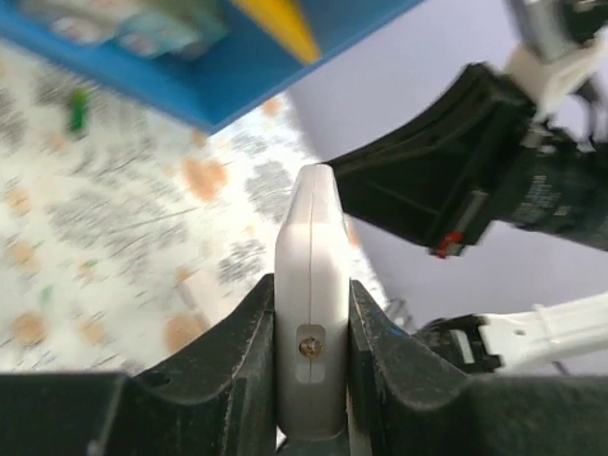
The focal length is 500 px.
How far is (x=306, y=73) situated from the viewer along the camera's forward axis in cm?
48.0

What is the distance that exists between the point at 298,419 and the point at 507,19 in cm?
78.6

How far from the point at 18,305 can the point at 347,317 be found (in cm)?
22.0

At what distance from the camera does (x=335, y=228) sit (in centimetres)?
11.4

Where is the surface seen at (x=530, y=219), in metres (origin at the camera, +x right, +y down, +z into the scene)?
(0.132, -0.005, 0.286)

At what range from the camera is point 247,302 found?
0.118 metres

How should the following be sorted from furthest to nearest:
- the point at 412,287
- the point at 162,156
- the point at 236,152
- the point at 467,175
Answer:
the point at 412,287
the point at 236,152
the point at 162,156
the point at 467,175

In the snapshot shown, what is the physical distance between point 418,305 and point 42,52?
67.8 cm

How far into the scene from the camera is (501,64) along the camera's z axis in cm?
75.1

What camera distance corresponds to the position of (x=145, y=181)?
15.83 inches

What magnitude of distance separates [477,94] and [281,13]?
0.221 meters

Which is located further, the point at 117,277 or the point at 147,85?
the point at 147,85

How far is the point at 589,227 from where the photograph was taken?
29.0 cm

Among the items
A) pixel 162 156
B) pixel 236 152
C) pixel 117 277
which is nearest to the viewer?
pixel 117 277

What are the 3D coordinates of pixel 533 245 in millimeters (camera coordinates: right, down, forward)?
(362, 27, 775)

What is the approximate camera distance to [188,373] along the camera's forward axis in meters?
0.077

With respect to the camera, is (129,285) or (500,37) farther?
(500,37)

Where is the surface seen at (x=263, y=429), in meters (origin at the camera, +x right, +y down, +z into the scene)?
(-0.008, 0.041, 0.103)

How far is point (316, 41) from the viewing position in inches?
18.62

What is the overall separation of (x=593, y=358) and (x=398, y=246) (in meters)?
0.349

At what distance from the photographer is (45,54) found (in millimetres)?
355

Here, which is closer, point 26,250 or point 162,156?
point 26,250

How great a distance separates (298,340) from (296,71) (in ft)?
1.332
